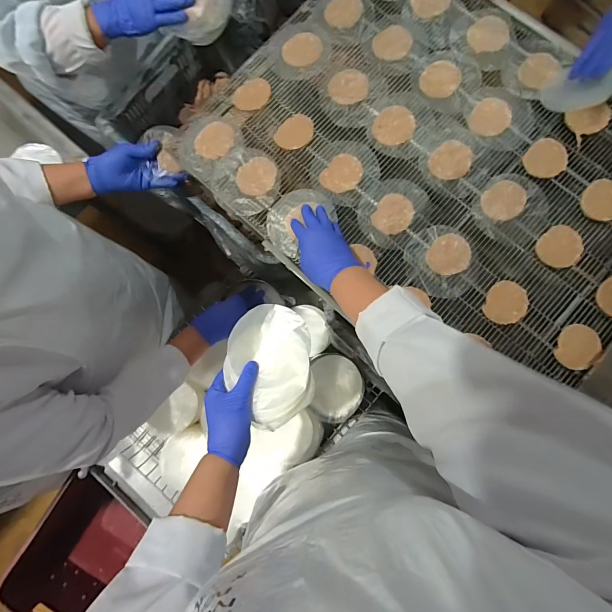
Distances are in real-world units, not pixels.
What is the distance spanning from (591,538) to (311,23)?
82.1cm

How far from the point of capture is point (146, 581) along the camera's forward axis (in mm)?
335

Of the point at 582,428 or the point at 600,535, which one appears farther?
the point at 582,428

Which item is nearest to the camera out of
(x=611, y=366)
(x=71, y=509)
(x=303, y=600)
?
(x=303, y=600)

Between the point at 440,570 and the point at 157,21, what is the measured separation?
2.689 ft

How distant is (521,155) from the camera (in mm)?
593

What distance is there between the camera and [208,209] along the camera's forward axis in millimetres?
735

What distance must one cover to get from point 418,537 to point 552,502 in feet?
0.281

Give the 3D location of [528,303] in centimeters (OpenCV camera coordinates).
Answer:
(35.5, -0.4, 54.9)

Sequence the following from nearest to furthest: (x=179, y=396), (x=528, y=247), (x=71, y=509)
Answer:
(x=528, y=247) < (x=179, y=396) < (x=71, y=509)

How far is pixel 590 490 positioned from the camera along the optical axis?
20.2 centimetres

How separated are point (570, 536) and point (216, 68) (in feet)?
3.571

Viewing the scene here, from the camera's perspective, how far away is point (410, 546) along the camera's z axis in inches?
8.05

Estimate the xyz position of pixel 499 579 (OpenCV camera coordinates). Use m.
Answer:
(0.102, 0.145, 0.182)

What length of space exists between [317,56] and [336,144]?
17.3cm

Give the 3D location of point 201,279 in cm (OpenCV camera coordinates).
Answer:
(-51.5, -13.3, 169.6)

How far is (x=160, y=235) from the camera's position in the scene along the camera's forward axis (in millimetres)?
1471

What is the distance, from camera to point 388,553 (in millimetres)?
198

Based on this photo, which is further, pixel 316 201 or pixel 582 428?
pixel 316 201

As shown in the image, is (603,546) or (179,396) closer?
(603,546)

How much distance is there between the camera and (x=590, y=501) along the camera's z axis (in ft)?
0.654

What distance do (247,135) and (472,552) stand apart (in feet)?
2.126

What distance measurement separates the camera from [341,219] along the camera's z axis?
23.48 inches
